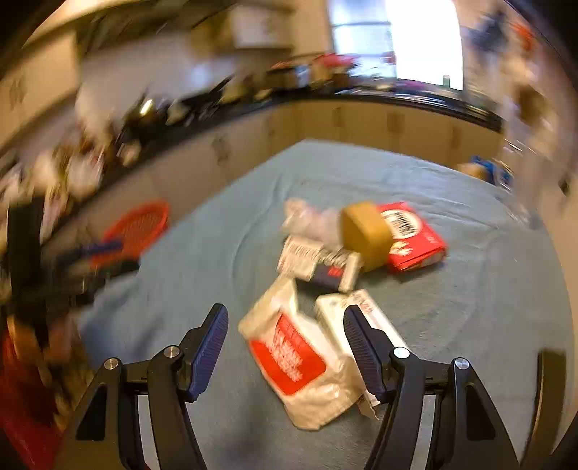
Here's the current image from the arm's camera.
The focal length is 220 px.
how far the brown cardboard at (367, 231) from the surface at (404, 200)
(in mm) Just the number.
194
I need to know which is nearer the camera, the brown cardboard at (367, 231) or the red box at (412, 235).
brown cardboard
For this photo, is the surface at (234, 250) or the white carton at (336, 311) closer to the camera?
white carton at (336, 311)
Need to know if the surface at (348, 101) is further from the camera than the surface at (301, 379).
yep
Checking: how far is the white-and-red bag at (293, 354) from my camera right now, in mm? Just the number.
144
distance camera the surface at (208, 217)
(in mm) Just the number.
371
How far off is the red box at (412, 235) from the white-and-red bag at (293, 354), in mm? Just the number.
195
